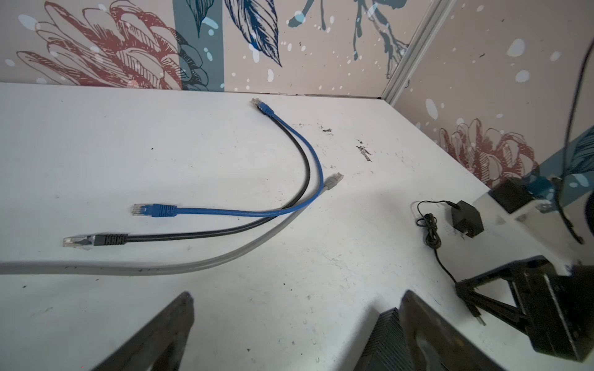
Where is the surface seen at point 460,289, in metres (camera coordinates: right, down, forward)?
(0.212, 0.131, 0.268)

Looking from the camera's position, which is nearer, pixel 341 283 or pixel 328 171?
pixel 341 283

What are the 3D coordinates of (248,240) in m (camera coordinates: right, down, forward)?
(-0.055, 0.064, 0.243)

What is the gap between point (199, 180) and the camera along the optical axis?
0.921ft

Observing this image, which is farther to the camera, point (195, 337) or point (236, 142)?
point (236, 142)

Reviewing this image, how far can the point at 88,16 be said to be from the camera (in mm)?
326

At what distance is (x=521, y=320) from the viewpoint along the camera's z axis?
0.679 ft

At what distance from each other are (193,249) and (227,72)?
1.282 feet

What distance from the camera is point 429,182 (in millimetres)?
441

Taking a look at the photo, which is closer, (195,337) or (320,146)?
(195,337)

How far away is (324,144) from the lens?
0.42 m

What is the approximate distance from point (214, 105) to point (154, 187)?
0.684 feet

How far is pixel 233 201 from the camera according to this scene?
273mm

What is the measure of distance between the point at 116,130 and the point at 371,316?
1.316 feet

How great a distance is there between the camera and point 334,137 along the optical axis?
17.90 inches

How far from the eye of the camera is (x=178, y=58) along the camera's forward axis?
1.355 feet

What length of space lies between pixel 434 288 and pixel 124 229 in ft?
1.21
